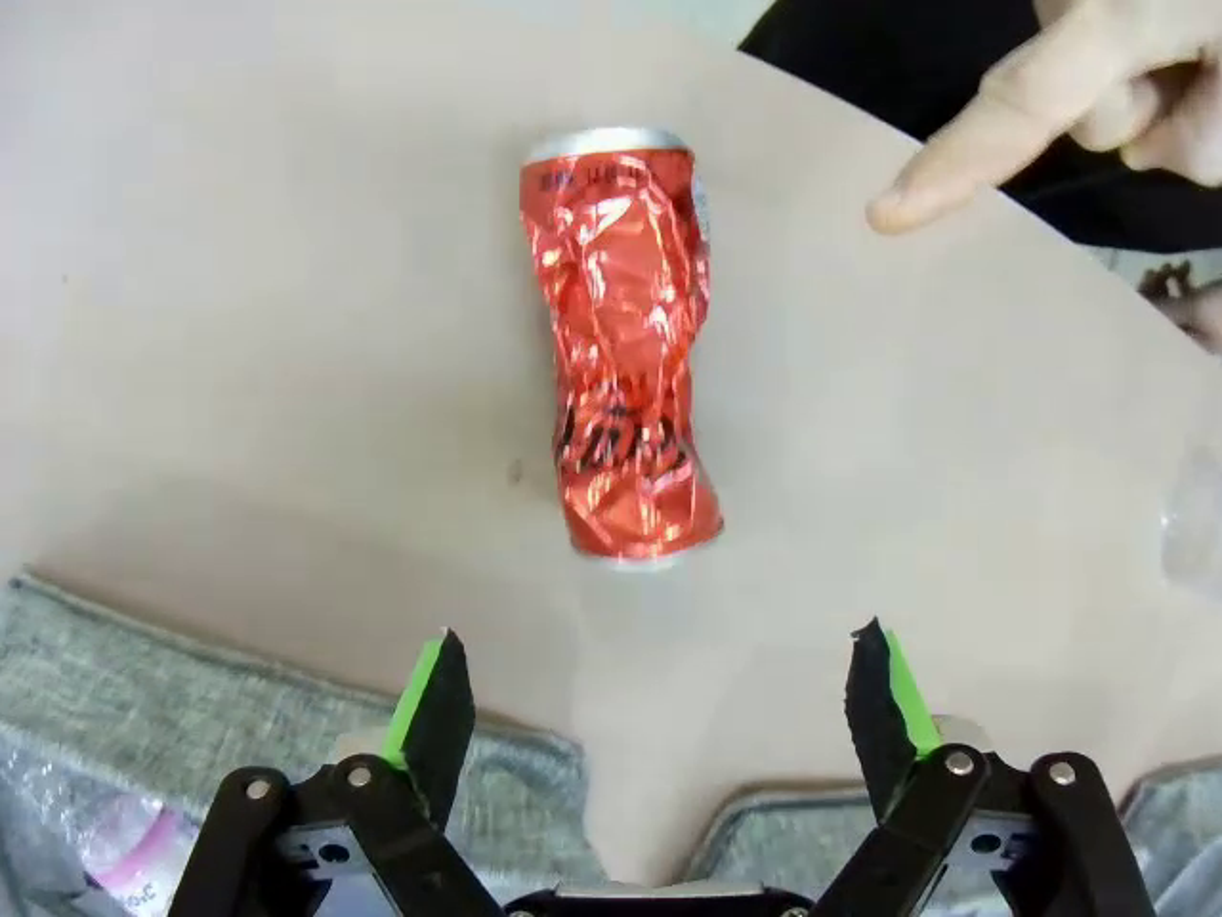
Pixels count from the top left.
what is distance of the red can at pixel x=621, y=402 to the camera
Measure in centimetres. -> 20cm.
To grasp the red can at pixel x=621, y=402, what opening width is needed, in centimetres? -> 4cm.
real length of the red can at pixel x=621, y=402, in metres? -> 0.13m.
